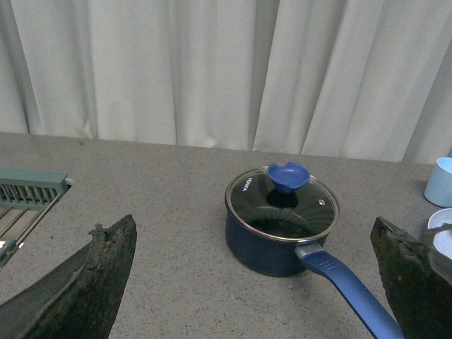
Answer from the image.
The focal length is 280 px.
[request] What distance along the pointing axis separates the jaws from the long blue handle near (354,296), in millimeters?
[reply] about 103mm
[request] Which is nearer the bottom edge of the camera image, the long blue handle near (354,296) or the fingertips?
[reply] the long blue handle near (354,296)
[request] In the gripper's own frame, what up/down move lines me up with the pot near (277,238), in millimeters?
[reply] down 185mm
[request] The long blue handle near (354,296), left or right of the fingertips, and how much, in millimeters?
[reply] right 120mm
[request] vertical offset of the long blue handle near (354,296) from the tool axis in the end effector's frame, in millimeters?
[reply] down 182mm
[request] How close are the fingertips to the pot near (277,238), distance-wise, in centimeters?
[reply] about 27.2cm
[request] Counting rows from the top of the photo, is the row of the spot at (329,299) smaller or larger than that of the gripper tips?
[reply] larger
